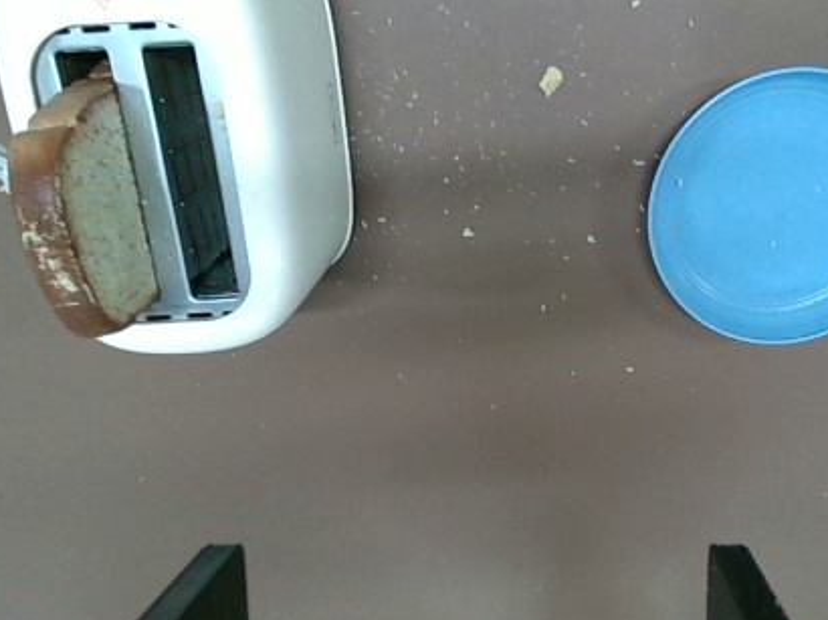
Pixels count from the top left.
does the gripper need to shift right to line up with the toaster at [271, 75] no
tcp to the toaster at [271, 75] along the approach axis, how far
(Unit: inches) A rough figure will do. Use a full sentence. Projected onto the approach axis, the distance from the fingertips to the toaster at [271, 75] comes to 9 inches.
